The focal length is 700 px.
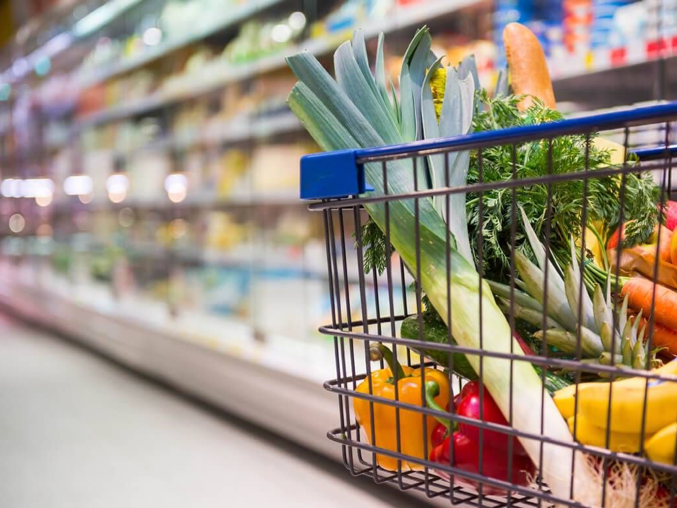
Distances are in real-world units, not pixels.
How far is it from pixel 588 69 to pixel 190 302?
295 cm

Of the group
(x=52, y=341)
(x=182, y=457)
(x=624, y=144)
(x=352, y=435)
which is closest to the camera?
(x=624, y=144)

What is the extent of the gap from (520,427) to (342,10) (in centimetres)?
264

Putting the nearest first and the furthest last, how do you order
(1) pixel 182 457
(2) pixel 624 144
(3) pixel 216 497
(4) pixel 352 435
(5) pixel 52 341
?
(2) pixel 624 144 < (4) pixel 352 435 < (3) pixel 216 497 < (1) pixel 182 457 < (5) pixel 52 341

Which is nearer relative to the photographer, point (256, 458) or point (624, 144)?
point (624, 144)

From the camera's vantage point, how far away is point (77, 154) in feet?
19.3

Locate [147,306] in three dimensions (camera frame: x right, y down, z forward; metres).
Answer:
(-1.22, 0.33, 4.52)

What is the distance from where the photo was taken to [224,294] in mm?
4128

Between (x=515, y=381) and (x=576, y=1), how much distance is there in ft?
6.05

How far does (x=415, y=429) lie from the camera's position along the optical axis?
82cm

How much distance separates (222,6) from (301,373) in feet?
7.32

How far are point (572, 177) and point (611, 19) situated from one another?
1.63 metres

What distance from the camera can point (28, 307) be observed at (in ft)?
20.4

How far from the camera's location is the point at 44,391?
361 centimetres

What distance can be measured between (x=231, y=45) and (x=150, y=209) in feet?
4.59

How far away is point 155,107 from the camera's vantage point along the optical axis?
4691mm

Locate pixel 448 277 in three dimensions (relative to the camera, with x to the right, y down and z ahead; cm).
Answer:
(11, 2, 73)

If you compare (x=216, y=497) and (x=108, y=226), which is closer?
(x=216, y=497)

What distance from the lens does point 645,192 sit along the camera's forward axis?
0.85 m

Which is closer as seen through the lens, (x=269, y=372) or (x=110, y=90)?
(x=269, y=372)

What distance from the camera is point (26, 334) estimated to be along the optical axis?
5.61 m

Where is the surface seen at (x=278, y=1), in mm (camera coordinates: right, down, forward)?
(-278, -1178, 3298)

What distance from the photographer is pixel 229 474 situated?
2.32 m
